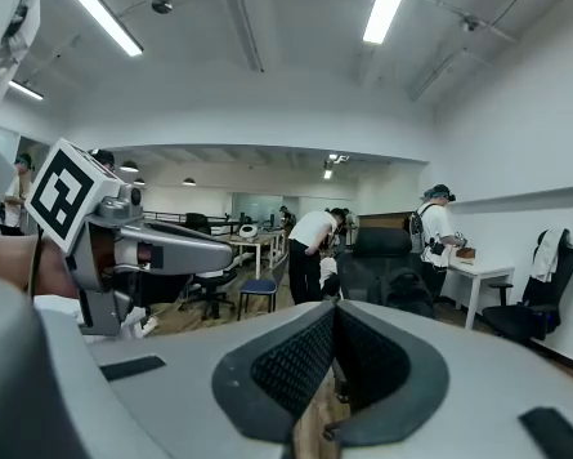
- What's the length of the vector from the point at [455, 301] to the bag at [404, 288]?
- 2.34 metres
